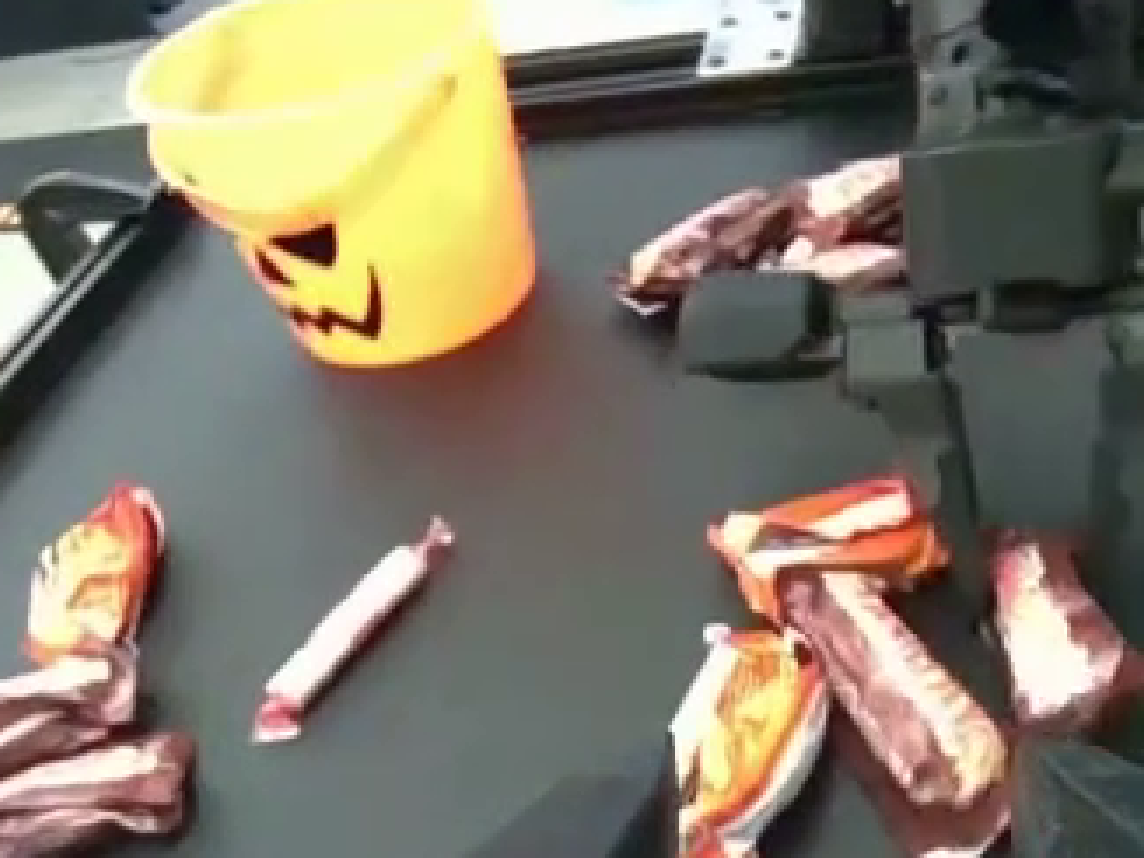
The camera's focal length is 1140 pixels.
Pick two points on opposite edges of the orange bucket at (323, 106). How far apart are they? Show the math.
True size ≈ 12.2 cm
Opposite edges: (199, 211), (511, 133)
Size in pixels = √((511 − 199)² + (211 − 133)²) = 322 px
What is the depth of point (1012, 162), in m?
0.24
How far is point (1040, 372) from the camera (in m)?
0.41
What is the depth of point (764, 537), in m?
0.34
